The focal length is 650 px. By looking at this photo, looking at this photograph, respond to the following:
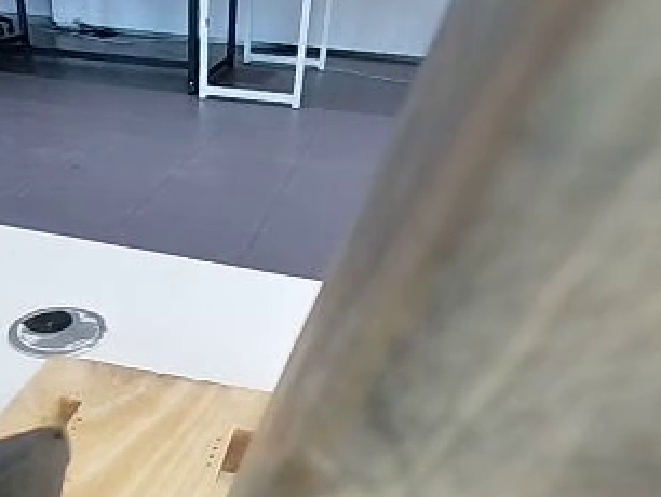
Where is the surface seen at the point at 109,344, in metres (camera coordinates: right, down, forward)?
(-0.127, 0.054, 0.361)

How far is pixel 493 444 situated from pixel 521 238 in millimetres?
18

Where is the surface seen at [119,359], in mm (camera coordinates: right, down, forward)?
(-116, 60, 346)

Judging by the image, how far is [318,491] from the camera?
0.06 meters

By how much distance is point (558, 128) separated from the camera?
45 millimetres

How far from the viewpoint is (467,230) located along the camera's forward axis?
48 mm

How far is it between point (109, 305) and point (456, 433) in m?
0.37

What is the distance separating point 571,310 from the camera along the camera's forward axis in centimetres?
4.8

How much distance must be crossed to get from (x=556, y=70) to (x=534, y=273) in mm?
13

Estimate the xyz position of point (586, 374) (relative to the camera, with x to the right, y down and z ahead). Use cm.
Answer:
(1.9, 0.9, 5.0)

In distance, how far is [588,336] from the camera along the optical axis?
4.9 centimetres

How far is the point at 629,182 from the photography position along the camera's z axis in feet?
0.15

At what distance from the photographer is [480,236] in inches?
1.89

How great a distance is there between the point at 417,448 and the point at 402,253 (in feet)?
0.06

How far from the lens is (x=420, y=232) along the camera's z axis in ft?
0.17

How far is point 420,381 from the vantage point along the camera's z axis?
2.06 inches

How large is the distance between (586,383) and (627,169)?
16 mm
